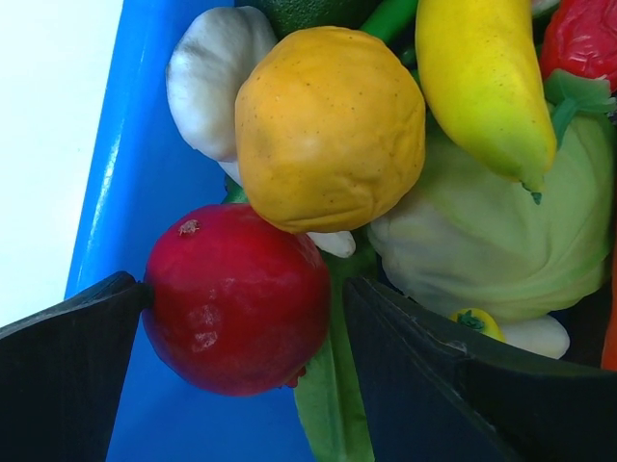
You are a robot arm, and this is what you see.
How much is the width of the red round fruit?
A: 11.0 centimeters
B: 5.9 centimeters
B: 5.9 centimeters

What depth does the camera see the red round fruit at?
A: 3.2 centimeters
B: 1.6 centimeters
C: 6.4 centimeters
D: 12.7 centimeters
D: 12.7 centimeters

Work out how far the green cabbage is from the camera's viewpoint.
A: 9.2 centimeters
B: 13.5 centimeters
B: 13.5 centimeters

